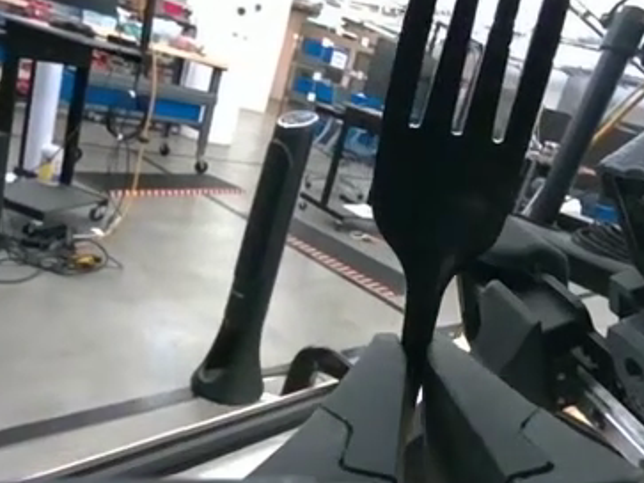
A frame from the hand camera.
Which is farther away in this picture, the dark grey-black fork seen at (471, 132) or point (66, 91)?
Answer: point (66, 91)
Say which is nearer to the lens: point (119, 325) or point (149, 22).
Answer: point (119, 325)
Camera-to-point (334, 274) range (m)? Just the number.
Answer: 3.51
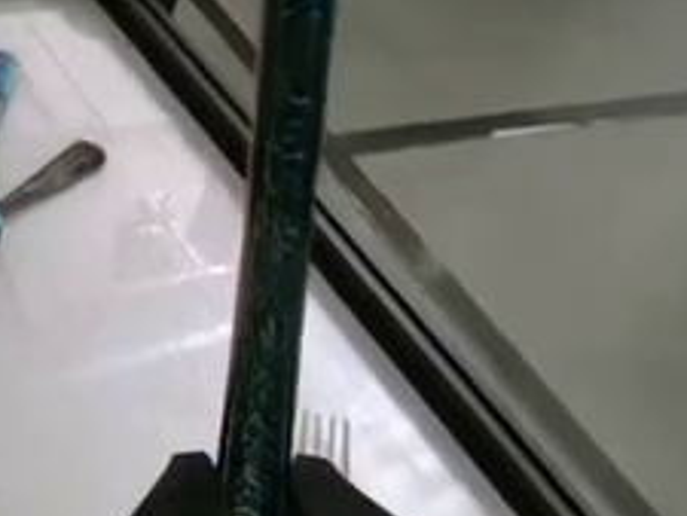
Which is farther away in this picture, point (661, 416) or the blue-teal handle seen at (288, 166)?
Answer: point (661, 416)
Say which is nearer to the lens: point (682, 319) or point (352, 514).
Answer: point (352, 514)
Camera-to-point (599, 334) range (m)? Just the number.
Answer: 2.11
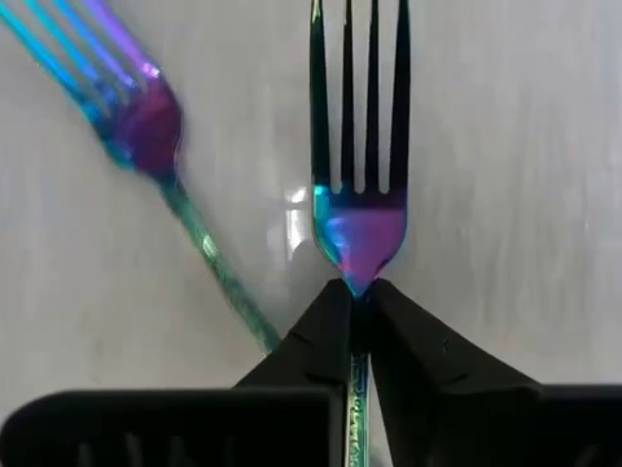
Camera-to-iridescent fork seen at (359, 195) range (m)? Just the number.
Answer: 0.11
